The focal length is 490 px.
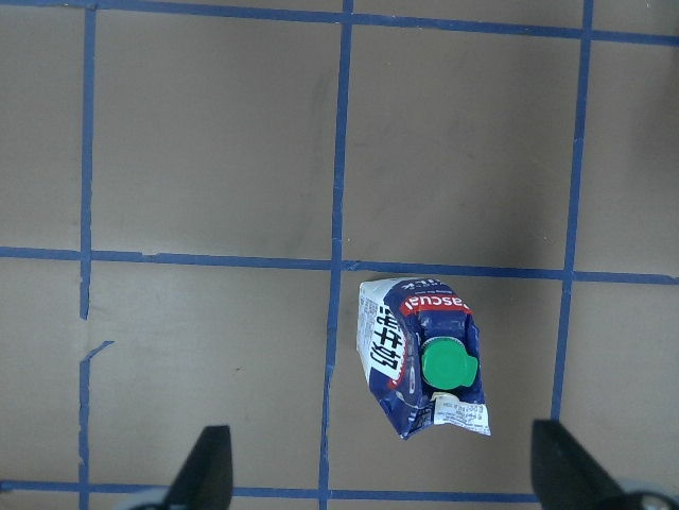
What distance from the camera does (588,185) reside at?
1.624 feet

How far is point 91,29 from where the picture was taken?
0.462 metres

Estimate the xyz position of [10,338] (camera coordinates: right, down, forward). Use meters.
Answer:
(-0.327, 0.082, 0.484)

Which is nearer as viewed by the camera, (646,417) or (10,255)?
(10,255)

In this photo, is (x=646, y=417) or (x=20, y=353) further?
(x=646, y=417)

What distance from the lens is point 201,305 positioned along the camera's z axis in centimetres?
48.9

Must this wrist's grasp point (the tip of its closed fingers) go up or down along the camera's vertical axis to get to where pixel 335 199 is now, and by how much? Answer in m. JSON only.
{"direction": "up", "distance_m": 0.113}

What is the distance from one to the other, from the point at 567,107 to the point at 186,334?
17.28 inches

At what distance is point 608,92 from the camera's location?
1.601 ft

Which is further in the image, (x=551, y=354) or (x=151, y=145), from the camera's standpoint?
(x=551, y=354)

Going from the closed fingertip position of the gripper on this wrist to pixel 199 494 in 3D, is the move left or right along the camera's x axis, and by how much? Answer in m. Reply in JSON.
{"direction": "left", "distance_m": 0.045}

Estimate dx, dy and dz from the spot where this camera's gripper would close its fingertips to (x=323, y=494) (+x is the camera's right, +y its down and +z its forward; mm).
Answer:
(-31, 190, 351)

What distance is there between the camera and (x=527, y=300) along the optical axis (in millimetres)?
503

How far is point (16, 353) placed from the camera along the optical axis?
1.592ft

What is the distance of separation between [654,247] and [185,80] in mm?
496

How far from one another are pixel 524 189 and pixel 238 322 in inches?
12.40

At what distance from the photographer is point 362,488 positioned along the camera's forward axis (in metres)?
0.512

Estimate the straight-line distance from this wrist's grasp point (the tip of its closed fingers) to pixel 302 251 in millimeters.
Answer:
338

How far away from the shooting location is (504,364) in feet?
1.665

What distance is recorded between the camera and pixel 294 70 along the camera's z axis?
0.473m

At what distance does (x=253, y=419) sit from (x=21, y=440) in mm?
233

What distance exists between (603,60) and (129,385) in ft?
1.868

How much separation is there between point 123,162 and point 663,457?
2.080 feet

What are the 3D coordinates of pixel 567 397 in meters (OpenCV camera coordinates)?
(0.234, 0.149, 0.513)

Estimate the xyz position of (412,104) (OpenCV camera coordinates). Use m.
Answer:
(0.069, -0.146, 0.481)
